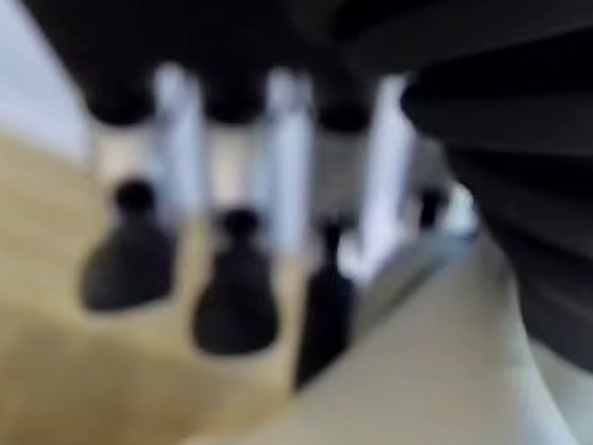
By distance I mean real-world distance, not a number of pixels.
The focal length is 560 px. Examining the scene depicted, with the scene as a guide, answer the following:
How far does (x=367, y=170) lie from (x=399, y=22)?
6.4 centimetres

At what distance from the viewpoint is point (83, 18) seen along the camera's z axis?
90 mm

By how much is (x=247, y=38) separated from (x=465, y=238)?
6.2cm

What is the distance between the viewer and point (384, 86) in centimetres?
11.2

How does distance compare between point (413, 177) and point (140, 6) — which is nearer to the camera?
point (140, 6)

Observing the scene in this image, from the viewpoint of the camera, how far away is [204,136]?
12.1 centimetres

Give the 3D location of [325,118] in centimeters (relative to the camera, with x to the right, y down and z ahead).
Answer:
(0.6, -2.0, 11.8)

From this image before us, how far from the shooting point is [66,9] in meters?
0.089

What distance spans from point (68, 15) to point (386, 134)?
6.5 centimetres

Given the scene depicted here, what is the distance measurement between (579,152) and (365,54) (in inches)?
1.07

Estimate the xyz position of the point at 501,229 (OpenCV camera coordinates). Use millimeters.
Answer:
(28, 1, 77)

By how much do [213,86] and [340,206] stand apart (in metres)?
0.043

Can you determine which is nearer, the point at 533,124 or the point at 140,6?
the point at 533,124

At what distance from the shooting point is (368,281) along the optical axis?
0.134m

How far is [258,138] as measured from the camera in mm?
124

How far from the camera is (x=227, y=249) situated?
14.3cm

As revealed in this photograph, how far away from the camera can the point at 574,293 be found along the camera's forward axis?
0.240 ft

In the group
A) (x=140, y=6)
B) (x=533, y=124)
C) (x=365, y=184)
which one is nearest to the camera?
(x=533, y=124)

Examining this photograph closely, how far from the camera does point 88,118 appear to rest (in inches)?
4.43

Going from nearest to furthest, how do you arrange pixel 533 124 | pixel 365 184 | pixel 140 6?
pixel 533 124, pixel 140 6, pixel 365 184

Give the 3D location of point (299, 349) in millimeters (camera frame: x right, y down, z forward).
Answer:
(1, 35, 152)

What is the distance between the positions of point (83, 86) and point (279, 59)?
3.4 centimetres
